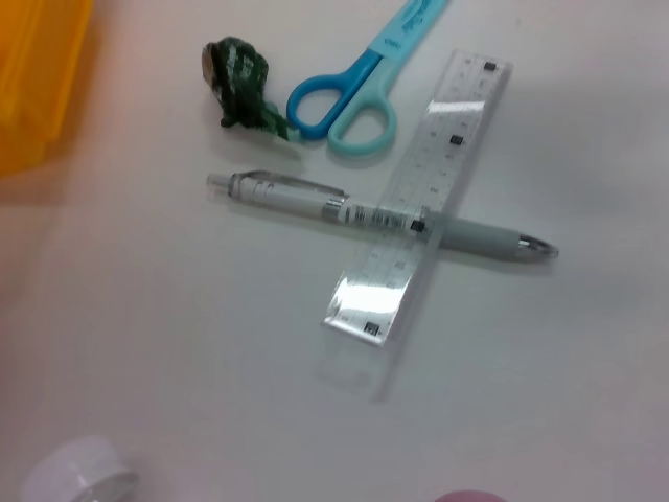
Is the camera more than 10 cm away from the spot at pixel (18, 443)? yes
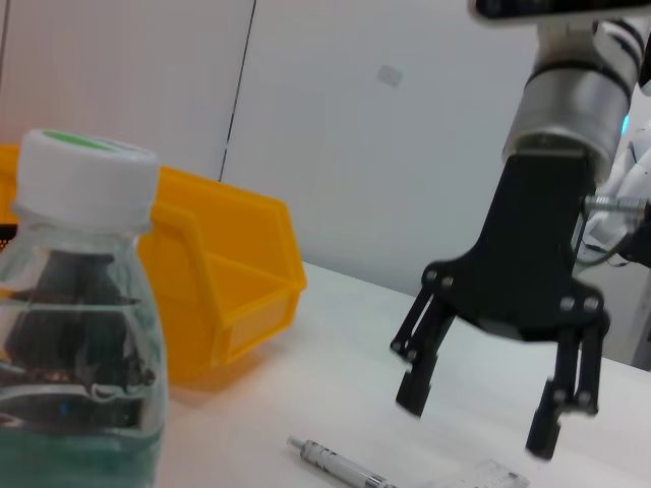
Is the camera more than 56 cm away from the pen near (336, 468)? no
